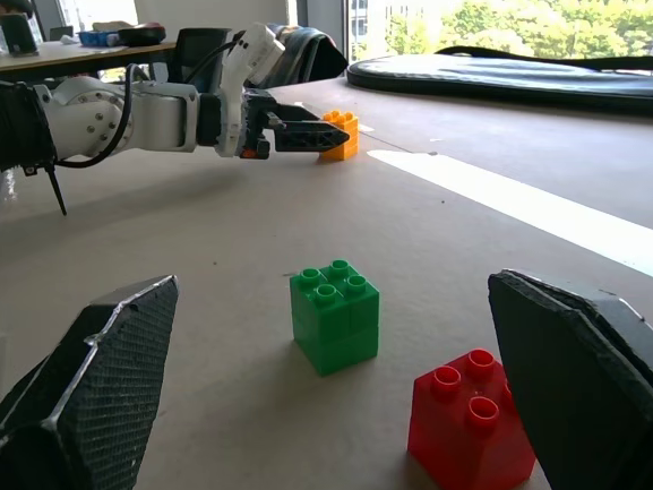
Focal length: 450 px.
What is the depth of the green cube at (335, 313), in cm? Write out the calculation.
Actual span ≈ 4.7 cm
Endpoints: (322, 267), (351, 365)
Apparent span = √((351 − 322)² + (365 − 267)²) = 102 px
Distance = focal length × actual span / apparent span = 450 × 4.7 / 102 = 20.7 cm
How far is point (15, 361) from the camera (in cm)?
22.9
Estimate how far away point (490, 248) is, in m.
0.29
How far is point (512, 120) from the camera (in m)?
0.54
